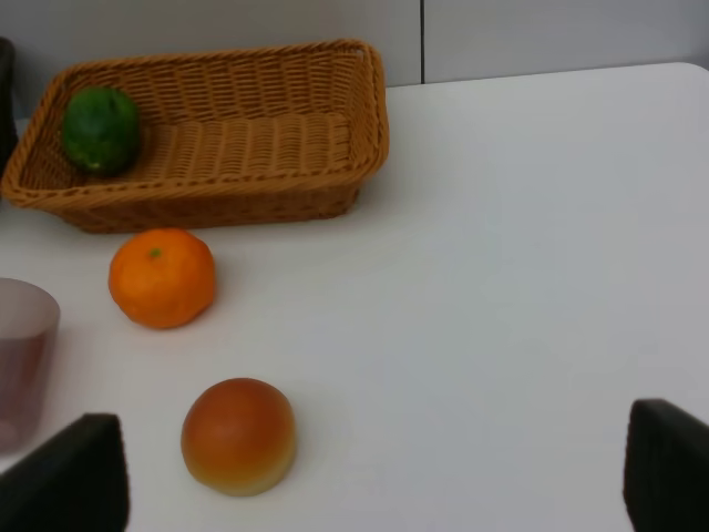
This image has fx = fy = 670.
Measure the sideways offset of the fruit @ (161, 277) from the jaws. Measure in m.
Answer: 0.128 m left.
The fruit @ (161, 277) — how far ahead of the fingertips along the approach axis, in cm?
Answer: 30.4 cm.
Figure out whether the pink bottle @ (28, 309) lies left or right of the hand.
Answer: Left.
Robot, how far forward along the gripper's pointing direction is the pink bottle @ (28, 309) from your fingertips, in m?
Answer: 0.303 m.
